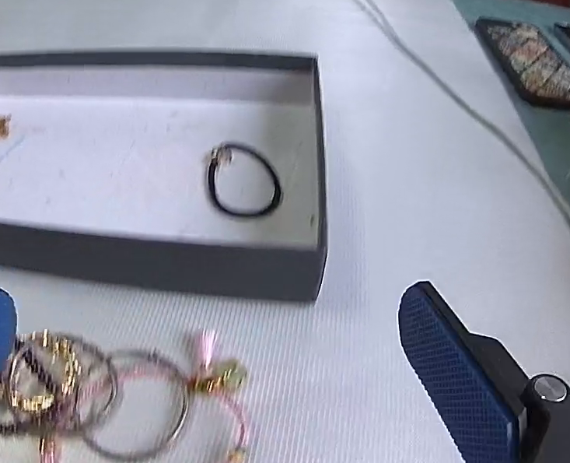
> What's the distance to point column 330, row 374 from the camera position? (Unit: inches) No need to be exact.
Roughly 8 in.
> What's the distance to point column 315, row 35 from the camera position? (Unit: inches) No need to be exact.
Roughly 16 in.
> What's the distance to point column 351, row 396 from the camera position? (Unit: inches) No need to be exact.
Roughly 8 in.
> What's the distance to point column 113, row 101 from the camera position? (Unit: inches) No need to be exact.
Roughly 13 in.
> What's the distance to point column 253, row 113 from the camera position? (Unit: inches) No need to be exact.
Roughly 13 in.
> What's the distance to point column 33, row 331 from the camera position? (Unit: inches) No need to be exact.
Roughly 8 in.
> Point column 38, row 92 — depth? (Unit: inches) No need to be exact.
It's 13 in away.
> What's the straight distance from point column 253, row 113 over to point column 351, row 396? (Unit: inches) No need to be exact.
Roughly 8 in in a straight line.
